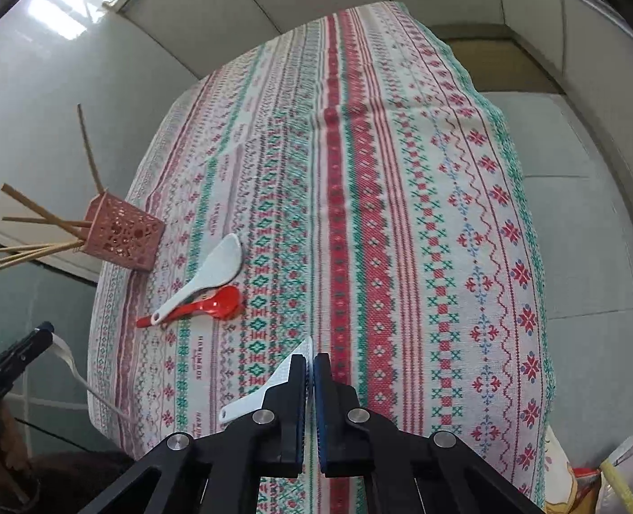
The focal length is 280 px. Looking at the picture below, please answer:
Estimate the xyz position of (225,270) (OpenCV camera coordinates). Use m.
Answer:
(-0.084, 0.011, 0.245)

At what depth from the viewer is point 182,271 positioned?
279 mm

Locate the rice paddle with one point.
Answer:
[273,385]

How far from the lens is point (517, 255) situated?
144mm

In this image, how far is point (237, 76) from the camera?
17.76 inches

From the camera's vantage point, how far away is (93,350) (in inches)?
12.91

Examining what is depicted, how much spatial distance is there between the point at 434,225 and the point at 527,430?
0.15 meters

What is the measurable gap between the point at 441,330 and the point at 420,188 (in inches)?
4.08

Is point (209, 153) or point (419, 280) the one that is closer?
point (419, 280)

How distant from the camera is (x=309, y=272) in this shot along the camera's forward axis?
0.21 metres

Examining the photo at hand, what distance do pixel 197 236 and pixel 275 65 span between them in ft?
1.11

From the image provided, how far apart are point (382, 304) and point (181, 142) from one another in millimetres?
455

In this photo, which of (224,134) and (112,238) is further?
(224,134)

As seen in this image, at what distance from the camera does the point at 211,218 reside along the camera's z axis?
28.8 centimetres

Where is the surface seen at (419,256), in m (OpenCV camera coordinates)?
(0.068, -0.002, 0.175)

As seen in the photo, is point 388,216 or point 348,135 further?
point 348,135

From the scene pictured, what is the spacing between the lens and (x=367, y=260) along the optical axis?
0.626 feet

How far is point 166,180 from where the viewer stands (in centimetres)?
39.7
